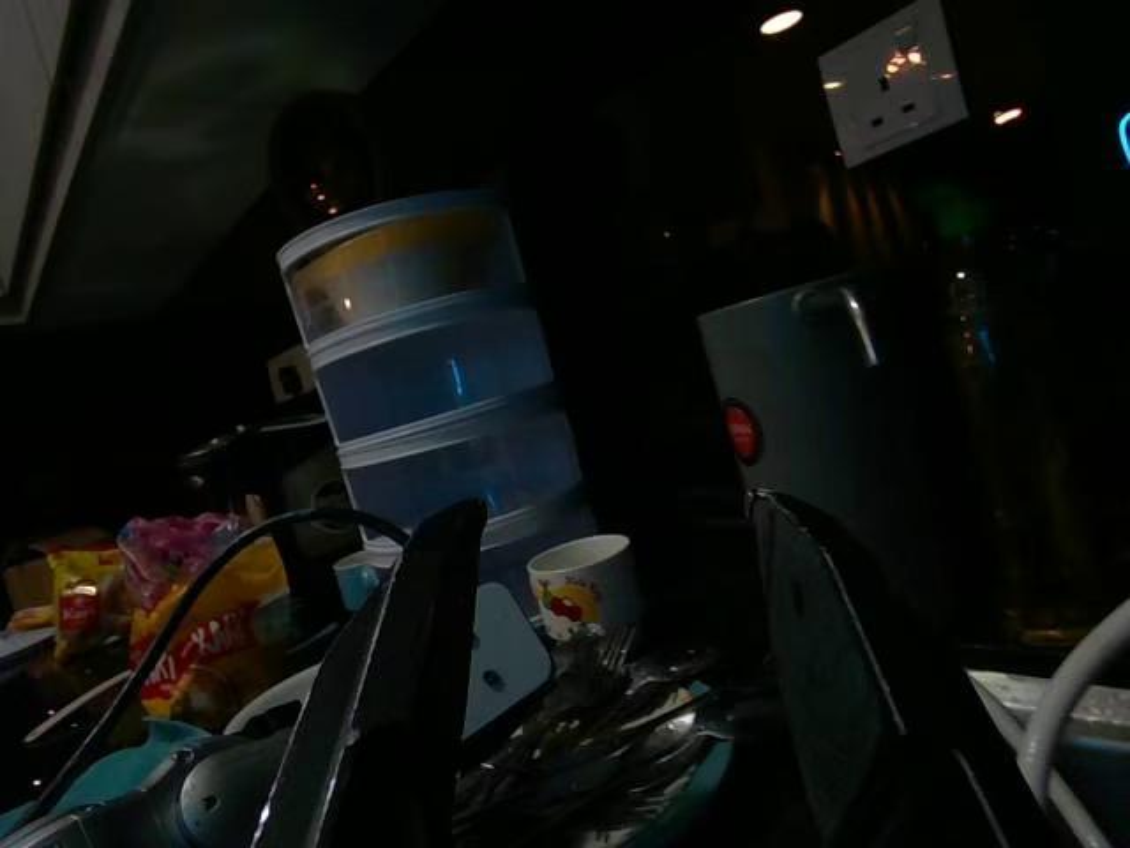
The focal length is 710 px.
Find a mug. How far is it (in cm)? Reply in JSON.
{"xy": [583, 582], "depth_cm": 53.7}
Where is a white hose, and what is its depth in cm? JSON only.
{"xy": [1097, 649], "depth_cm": 28.4}
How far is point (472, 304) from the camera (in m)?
0.62
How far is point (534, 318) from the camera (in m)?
0.68
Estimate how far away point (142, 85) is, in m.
0.72
